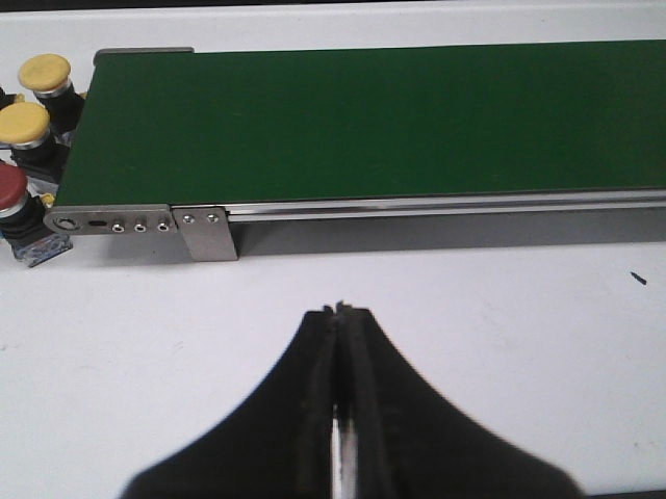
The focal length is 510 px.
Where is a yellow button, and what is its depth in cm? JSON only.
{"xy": [45, 72], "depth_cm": 38.9}
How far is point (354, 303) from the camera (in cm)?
37.0
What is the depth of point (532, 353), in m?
0.35
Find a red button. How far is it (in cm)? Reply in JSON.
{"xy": [13, 177], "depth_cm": 33.4}
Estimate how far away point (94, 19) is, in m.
0.55
